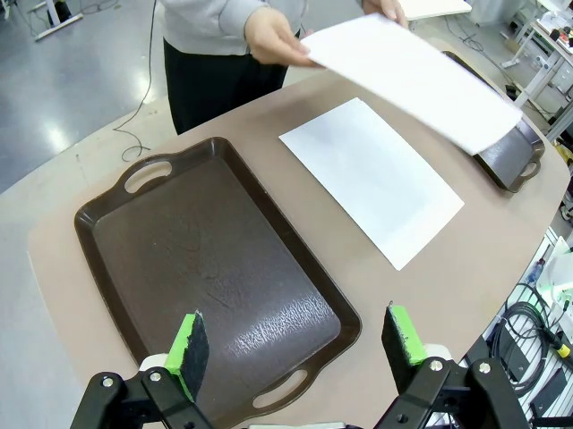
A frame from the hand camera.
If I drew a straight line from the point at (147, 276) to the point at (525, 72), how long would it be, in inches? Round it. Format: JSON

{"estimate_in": 162}

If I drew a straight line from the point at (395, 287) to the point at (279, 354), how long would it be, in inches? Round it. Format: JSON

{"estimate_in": 8}

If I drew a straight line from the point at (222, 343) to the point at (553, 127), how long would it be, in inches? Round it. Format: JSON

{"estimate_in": 92}

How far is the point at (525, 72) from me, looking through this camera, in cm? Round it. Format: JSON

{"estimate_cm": 269}

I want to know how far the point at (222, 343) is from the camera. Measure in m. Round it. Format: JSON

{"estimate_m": 0.42}

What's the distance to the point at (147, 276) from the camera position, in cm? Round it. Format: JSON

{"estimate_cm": 44}

